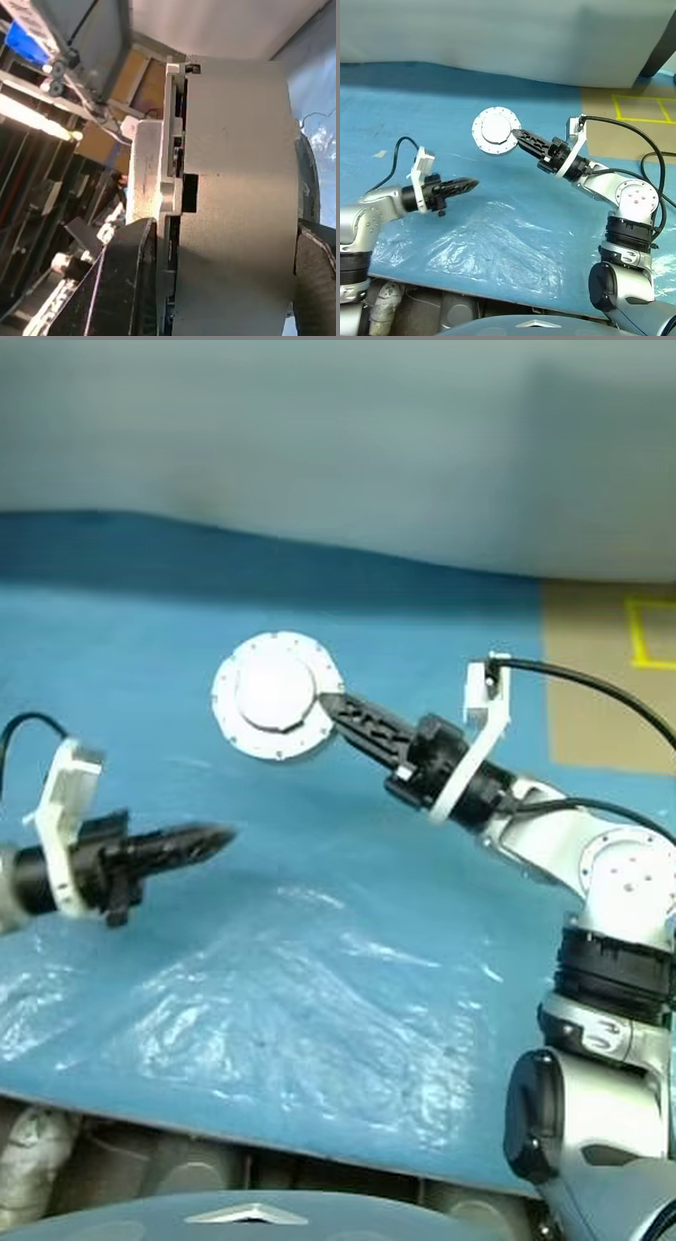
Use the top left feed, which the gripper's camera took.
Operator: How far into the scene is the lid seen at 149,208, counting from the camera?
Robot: 0.107 meters
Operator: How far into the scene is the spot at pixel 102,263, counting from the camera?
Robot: 0.077 meters
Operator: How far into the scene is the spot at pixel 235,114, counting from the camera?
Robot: 0.103 meters
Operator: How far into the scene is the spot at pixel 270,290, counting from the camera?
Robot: 0.091 meters
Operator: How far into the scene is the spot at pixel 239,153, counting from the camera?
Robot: 0.096 meters
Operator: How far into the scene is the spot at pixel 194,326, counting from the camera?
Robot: 0.095 meters
